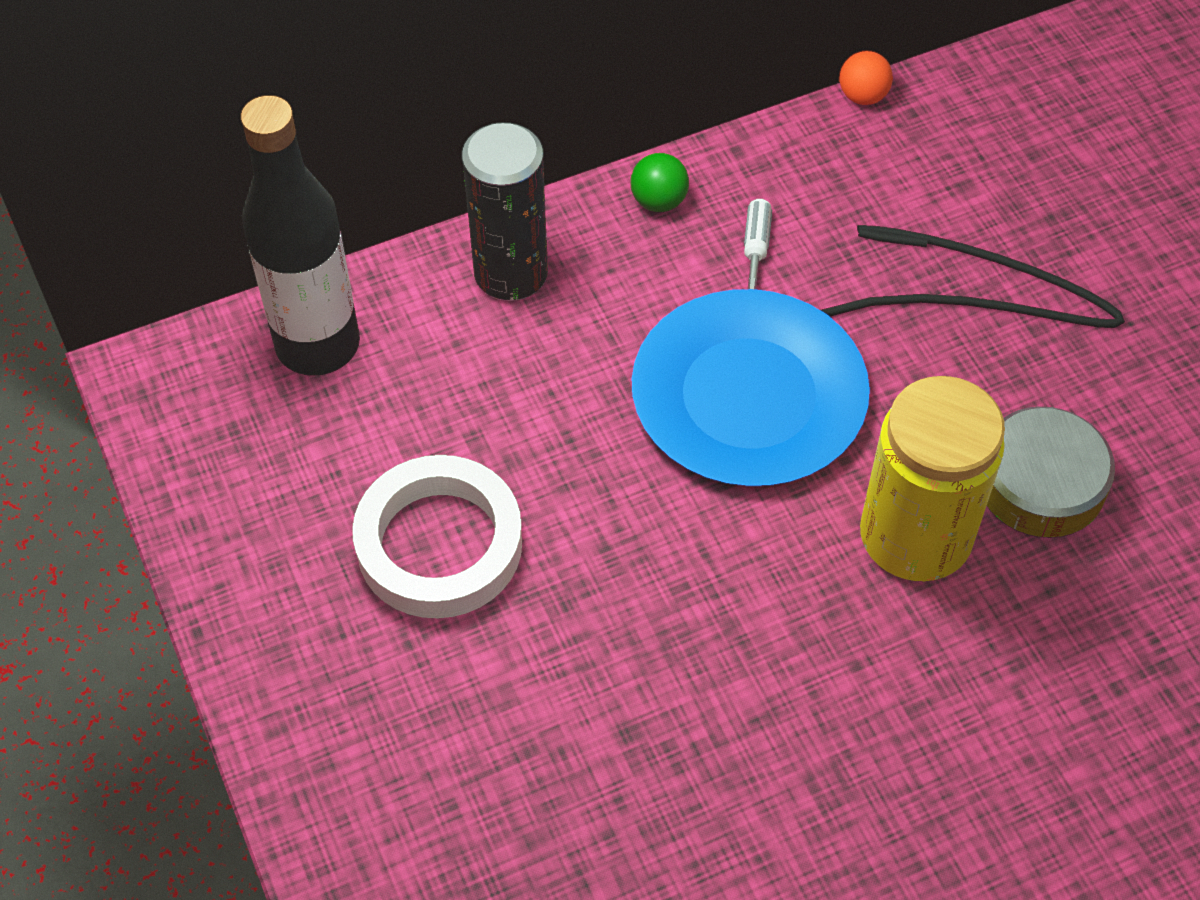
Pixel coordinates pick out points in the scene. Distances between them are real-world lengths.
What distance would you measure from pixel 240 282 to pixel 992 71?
80.1 centimetres

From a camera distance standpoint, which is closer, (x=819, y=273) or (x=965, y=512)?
(x=965, y=512)

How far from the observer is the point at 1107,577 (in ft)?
3.990

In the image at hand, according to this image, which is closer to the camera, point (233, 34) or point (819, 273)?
point (819, 273)

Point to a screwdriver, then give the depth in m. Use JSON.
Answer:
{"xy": [757, 236], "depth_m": 1.346}

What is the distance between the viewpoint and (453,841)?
3.683 feet

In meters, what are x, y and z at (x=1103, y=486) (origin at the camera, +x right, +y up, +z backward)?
(0.324, -0.023, -1.212)

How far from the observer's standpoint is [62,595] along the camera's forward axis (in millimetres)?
1904

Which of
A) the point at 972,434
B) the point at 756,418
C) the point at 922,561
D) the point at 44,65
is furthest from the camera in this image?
the point at 44,65

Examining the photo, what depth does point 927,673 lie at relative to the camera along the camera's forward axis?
3.872 feet

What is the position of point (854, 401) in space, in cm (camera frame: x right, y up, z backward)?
(17.2, 3.3, -127.4)

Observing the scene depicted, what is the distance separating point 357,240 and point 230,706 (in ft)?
2.720

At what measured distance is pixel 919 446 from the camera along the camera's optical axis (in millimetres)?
1108

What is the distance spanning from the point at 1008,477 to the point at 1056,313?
16.5 cm

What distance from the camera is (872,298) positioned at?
1.329 m

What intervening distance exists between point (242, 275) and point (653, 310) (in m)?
0.678

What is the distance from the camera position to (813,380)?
1294mm

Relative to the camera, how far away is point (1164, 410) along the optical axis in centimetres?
128.5
